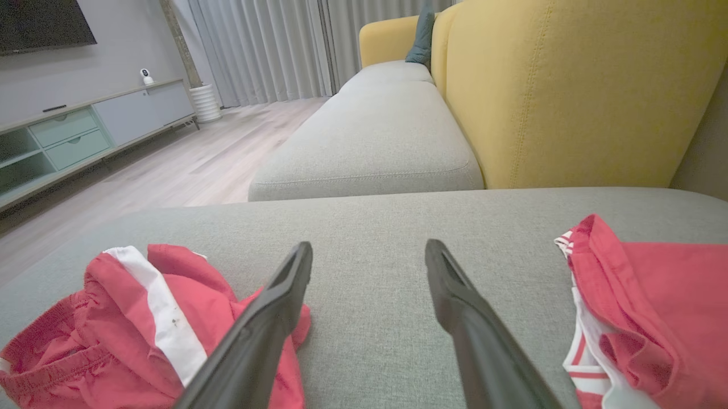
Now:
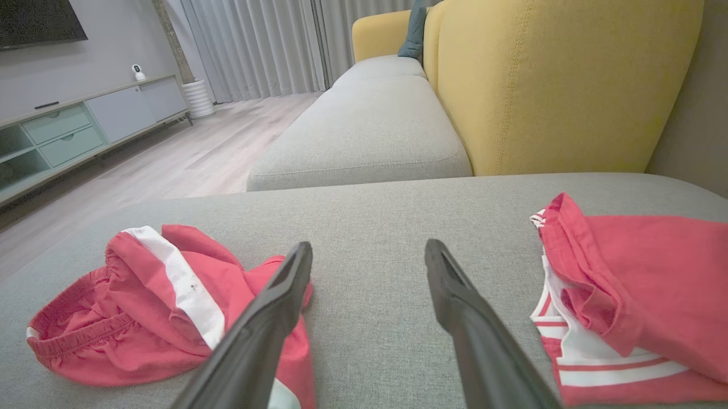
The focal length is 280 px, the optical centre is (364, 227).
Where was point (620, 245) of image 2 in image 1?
[664, 279]
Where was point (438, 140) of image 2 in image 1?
[448, 149]
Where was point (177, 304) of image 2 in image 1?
[156, 342]
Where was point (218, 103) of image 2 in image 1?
[225, 107]
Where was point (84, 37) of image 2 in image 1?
[93, 42]
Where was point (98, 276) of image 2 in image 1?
[78, 300]
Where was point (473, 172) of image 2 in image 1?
[485, 184]
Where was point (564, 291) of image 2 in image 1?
[604, 336]
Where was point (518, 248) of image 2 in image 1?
[543, 277]
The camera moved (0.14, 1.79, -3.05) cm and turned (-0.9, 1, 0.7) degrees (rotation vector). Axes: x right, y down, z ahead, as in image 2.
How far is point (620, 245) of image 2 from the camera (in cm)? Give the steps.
Match in image 1: (664, 279)
Lens distortion: too large to triangulate
Depth by eye: about 23.3 cm
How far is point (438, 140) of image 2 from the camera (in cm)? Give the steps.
Match in image 1: (448, 149)
Lens distortion: small
Corrected for the turn = (448, 149) rotated by (0.9, -1, -0.7) degrees = (442, 144)
Shift in x = 442 - 438 = 4 px, too small to triangulate
Depth by eye: about 67.5 cm
